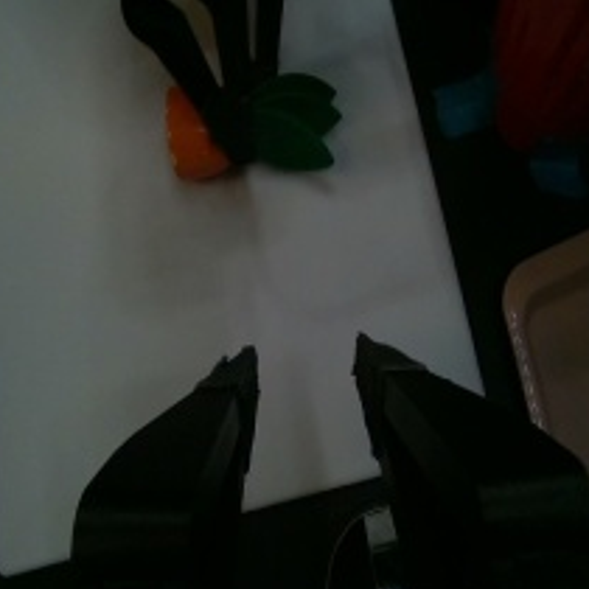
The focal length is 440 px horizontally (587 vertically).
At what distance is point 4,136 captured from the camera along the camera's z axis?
300 millimetres

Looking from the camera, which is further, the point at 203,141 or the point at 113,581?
the point at 203,141

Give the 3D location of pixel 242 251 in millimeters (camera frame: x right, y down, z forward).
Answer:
(-31, -19, 260)

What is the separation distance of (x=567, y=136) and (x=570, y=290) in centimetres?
6.0

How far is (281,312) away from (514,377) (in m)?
0.125

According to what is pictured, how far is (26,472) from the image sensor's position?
252 mm

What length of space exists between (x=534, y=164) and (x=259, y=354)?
0.167 meters

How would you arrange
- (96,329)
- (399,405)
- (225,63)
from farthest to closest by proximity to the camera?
(96,329) > (225,63) > (399,405)

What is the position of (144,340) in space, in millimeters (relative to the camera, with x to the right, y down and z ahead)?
(-89, 21, 258)

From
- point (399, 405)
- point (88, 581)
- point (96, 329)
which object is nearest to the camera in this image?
point (88, 581)

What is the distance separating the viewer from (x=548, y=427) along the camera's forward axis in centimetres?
21.6

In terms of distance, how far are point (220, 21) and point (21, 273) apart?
17.6 centimetres

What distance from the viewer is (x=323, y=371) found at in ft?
0.788

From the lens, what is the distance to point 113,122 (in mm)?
289

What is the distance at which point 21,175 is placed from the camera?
29.2 centimetres

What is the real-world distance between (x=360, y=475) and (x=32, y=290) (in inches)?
8.60

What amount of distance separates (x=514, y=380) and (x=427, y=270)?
61mm

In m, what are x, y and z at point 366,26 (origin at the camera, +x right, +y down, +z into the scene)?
(0.044, -0.123, 0.276)

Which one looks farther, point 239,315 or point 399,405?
point 239,315

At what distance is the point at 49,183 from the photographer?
0.943ft

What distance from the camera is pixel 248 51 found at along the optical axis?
0.230 metres

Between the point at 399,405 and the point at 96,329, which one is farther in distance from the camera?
the point at 96,329

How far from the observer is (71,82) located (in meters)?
0.300
